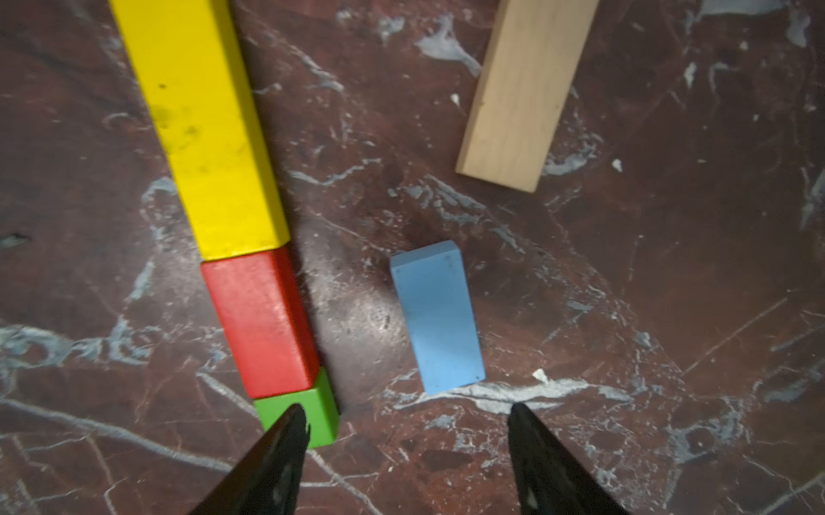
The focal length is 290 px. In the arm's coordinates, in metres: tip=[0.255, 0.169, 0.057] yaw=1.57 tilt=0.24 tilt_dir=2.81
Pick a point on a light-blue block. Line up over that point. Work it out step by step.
Light-blue block: at (437, 318)
Where the gripper would land: (399, 339)
Error right in the picture ≈ 0.015 m
Error up in the picture ≈ 0.018 m
Picture right, in the arm's axes = (cos(yaw), sin(yaw)) = (cos(1.57), sin(1.57)) = (0.001, 1.000)
Picture up, in the arm's axes = (-sin(yaw), cos(yaw)) = (-1.000, 0.001)
Move = error right * picture right + error up * picture up = 0.015 * (0.001, 1.000) + 0.018 * (-1.000, 0.001) = (-0.018, 0.015) m
New position = tip + move = (0.255, 0.169) + (-0.018, 0.015) = (0.237, 0.184) m
Distance to move = sqrt((-0.018)^2 + 0.015^2) = 0.023 m
Lined up before the move (within 0.02 m)? 0.023 >= 0.02, so no
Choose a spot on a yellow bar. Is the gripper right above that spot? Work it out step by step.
Yellow bar: at (206, 125)
Where the gripper would land: (399, 339)
Error right in the picture ≈ -0.067 m
Error up in the picture ≈ 0.088 m
Picture right, in the arm's axes = (cos(yaw), sin(yaw)) = (cos(1.57), sin(1.57)) = (0.001, 1.000)
Picture up, in the arm's axes = (-sin(yaw), cos(yaw)) = (-1.000, 0.001)
Move = error right * picture right + error up * picture up = -0.067 * (0.001, 1.000) + 0.088 * (-1.000, 0.001) = (-0.088, -0.067) m
New position = tip + move = (0.255, 0.169) + (-0.088, -0.067) = (0.167, 0.102) m
Distance to move = sqrt((-0.088)^2 + (-0.067)^2) = 0.111 m
Lined up (within 0.02 m)? 0.111 >= 0.02, so no
